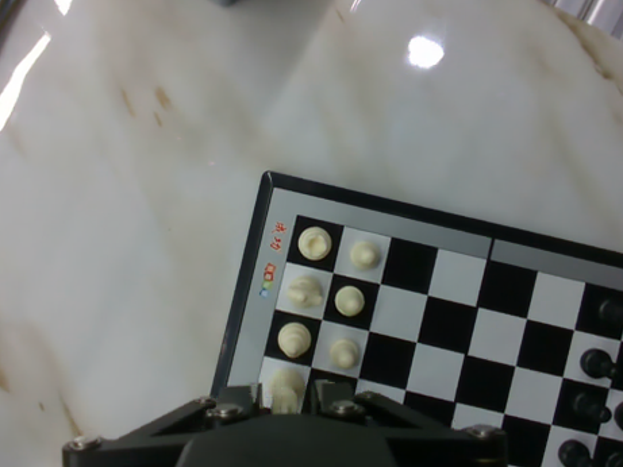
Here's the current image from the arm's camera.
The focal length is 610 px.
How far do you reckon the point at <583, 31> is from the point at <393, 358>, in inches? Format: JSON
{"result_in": 7.2}
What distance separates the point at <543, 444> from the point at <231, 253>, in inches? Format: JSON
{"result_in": 6.7}
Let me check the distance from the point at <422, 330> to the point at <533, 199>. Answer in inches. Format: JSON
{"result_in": 3.3}
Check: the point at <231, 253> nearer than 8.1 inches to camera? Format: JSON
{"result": false}
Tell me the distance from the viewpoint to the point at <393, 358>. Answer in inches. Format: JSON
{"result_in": 11.2}
